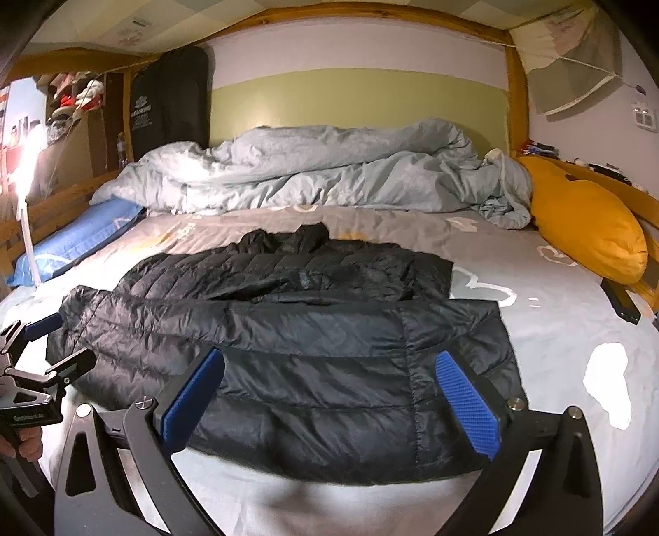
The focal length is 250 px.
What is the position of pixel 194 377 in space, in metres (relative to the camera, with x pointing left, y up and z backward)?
(0.050, -0.038, -0.080)

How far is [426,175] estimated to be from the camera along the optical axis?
0.66 metres

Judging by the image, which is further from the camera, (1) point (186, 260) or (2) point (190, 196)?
(2) point (190, 196)

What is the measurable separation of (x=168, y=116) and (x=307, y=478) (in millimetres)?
1411

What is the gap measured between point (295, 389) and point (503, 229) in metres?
0.69

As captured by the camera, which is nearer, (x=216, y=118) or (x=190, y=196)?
(x=190, y=196)

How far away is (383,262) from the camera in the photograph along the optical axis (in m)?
0.32

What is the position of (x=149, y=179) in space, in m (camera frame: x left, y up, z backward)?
(0.707, 0.382, -0.778)

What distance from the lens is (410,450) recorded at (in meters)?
0.13

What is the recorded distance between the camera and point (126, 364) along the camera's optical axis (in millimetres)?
173

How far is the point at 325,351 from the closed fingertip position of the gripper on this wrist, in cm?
6.8

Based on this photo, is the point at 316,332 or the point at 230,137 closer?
the point at 316,332

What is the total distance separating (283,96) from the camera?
89.8 centimetres

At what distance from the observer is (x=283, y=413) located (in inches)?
5.99

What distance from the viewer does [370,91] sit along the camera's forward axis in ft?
2.82

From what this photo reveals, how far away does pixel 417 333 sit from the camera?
19.6 cm

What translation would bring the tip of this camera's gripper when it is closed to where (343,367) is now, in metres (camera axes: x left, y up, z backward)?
(-0.011, -0.031, -0.051)

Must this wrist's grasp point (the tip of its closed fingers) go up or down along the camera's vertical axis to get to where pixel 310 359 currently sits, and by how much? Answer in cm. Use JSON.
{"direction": "down", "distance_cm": 2.7}

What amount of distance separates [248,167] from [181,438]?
770 mm

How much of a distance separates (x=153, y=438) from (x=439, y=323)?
208 mm

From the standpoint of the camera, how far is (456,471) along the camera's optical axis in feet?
0.39

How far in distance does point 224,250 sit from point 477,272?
1.546 ft

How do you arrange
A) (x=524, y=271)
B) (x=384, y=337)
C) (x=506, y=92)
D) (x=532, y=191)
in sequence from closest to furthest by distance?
(x=384, y=337) < (x=524, y=271) < (x=532, y=191) < (x=506, y=92)

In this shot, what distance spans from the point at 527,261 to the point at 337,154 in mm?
588

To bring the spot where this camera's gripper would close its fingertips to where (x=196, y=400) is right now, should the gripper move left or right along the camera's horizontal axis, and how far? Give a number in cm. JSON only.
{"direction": "left", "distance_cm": 5.0}

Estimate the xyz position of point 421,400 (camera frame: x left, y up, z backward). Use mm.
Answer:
(-64, -85, -150)

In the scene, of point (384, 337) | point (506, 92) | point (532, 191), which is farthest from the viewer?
point (506, 92)
